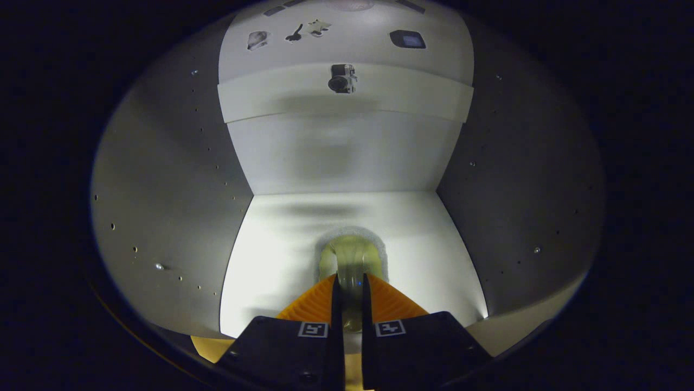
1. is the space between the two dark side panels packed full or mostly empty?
it's mostly empty.
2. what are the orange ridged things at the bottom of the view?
they look like the soft fingers of the gripper.
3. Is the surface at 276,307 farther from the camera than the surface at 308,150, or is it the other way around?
the surface at 308,150
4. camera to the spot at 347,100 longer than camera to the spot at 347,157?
no
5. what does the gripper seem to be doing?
handling a clear yellowish-green item
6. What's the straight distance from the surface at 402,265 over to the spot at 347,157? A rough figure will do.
about 8 in
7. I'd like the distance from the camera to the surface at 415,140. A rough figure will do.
about 9 in
